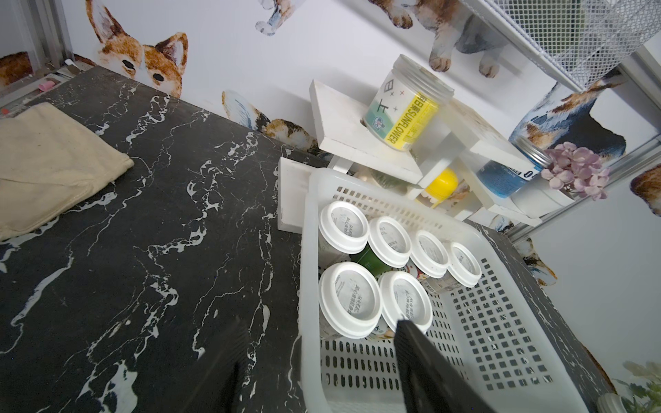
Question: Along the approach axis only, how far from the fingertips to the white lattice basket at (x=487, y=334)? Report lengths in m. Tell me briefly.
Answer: Estimated 0.164 m.

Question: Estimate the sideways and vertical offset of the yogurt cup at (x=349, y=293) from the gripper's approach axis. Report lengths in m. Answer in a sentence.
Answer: To center the yogurt cup at (x=349, y=293) on the tool axis, the gripper moves 0.027 m right and 0.098 m down.

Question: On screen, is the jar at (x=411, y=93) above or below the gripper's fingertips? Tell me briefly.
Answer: The jar at (x=411, y=93) appears above the gripper's fingertips in the frame.

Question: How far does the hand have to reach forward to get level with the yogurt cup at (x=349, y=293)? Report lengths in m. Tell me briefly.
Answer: About 0.110 m.

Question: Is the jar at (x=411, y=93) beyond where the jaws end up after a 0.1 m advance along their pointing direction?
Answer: yes

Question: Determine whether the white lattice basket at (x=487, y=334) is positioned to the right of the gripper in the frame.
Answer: yes

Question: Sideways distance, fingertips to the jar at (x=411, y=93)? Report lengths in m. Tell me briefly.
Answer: Estimate: 0.106 m right.

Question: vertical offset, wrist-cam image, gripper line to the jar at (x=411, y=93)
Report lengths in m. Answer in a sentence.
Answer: Offset is 0.071 m up.

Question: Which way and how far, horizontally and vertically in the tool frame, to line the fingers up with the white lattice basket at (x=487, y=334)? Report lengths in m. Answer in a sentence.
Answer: Move the gripper 0.248 m right and 0.238 m down.

